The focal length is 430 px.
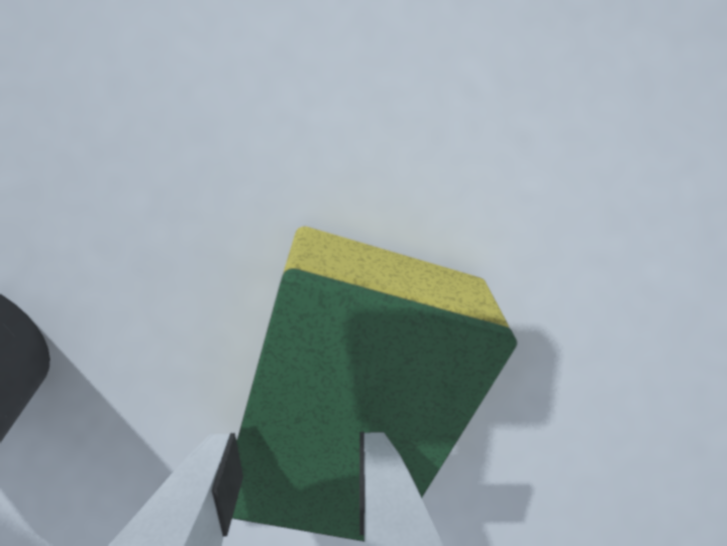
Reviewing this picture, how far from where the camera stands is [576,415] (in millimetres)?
174

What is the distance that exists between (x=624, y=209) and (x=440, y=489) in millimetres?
140

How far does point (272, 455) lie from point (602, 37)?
0.482 ft

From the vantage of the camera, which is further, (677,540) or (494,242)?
(677,540)

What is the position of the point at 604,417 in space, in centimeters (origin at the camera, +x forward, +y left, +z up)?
(17.4, -9.7, -5.8)

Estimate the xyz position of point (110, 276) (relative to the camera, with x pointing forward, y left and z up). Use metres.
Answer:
(0.140, 0.082, -0.001)

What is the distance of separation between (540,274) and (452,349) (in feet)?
0.162

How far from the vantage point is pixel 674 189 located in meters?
0.129

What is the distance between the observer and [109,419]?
0.558 ft

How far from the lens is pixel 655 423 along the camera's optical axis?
177 mm

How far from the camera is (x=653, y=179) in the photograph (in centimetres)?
12.7

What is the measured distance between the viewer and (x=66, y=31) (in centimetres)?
10.7

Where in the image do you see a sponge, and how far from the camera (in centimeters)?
[360,373], 11.7 centimeters

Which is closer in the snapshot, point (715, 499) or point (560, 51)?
point (560, 51)

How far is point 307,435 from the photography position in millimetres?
128

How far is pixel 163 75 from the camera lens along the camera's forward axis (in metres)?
0.112

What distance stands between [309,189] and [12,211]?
3.50 inches

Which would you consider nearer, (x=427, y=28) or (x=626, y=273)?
(x=427, y=28)
